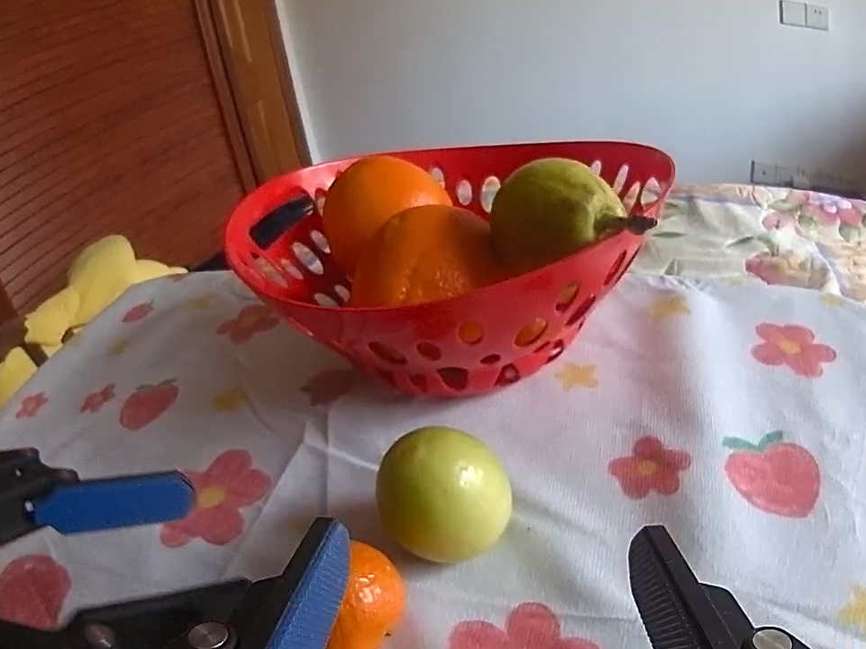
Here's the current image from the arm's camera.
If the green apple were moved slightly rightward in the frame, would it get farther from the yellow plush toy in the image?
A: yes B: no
A
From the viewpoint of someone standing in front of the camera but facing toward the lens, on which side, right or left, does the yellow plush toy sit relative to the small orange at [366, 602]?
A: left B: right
B
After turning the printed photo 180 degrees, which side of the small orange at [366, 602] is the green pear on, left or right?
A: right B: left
B
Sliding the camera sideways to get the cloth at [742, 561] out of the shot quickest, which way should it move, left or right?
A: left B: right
A
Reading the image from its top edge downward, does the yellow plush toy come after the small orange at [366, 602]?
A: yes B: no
B
